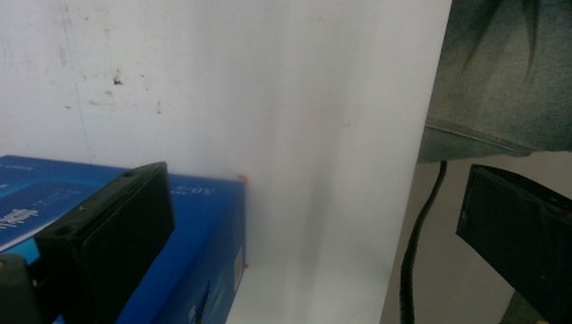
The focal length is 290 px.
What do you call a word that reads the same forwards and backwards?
A palindrome
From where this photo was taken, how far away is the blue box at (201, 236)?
18.4 cm.
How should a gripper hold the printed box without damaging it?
Grip it gently on opposite sides so the cardboard isn't crushed.
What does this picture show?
A close-up view past two black gripper fingers shows a printed cardboard box against a marked white surface, with grey-green fabric and a dark cord off to the right.
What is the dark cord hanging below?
The grey-green fabric
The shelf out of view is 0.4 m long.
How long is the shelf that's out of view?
The shelf is 0.4 m long.
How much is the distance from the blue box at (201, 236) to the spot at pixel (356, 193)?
13.6 cm.
